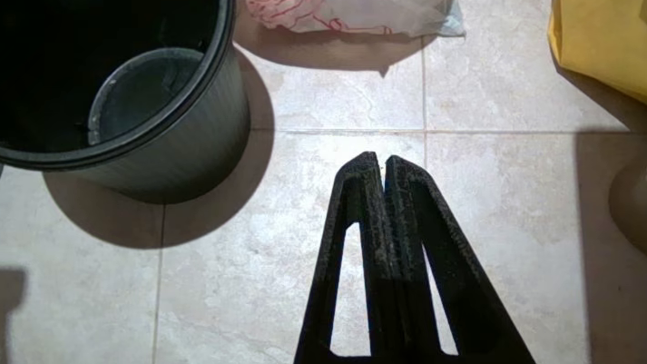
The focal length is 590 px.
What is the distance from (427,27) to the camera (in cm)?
70.1

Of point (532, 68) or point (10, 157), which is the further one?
point (532, 68)

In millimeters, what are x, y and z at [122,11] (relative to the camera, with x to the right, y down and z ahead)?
(-221, -187, 644)

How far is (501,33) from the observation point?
2.366 ft

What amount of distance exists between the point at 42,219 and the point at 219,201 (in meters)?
0.213

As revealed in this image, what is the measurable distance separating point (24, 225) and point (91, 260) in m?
0.093

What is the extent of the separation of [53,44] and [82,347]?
0.335 m

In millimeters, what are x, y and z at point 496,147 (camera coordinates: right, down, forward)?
(207, -41, 691)

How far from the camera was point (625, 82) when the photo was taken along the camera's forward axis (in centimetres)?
62.7

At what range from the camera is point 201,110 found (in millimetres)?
484

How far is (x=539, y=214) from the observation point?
2.204 ft

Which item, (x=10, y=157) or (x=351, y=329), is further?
(x=351, y=329)

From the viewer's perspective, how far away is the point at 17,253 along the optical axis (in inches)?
26.99

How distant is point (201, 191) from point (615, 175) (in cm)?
48.9

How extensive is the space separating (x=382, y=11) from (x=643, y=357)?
0.483 meters

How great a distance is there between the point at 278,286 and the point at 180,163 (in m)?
0.201

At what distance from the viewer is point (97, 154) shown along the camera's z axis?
0.426 meters

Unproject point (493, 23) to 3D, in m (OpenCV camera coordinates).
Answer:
(0.212, -0.199, 0.724)

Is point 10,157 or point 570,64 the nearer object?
point 10,157

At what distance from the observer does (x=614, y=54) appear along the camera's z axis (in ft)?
2.024

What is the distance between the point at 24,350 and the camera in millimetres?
659
